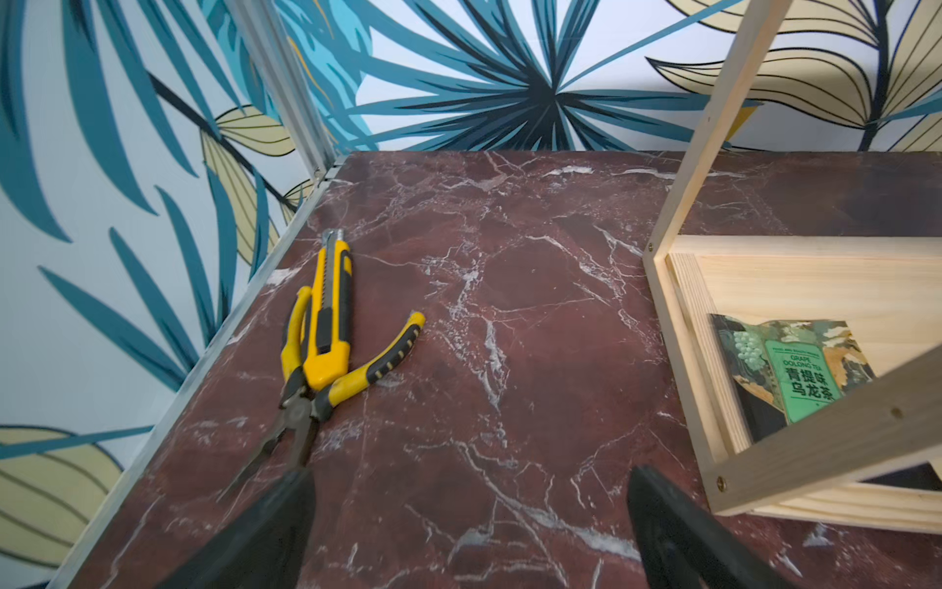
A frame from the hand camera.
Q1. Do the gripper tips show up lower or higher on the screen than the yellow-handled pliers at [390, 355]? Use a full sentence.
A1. The gripper tips are lower in the 2D image.

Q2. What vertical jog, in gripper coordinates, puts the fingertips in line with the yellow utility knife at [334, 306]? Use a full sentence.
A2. The up/down offset of the yellow utility knife at [334, 306] from the tool axis, in the gripper's frame, is 0.039 meters down.

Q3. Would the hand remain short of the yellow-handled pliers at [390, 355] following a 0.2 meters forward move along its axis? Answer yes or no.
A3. no

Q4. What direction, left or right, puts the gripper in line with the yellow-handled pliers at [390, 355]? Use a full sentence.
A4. Relative to the gripper, the yellow-handled pliers at [390, 355] is on the left.

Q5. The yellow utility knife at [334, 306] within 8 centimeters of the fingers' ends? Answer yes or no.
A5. no

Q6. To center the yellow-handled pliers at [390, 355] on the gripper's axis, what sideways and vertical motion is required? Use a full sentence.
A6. In the gripper frame, pointing the fingers straight at the yellow-handled pliers at [390, 355] calls for a shift of 0.057 meters left and 0.056 meters down.

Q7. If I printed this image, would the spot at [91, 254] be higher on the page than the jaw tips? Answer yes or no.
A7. Yes.

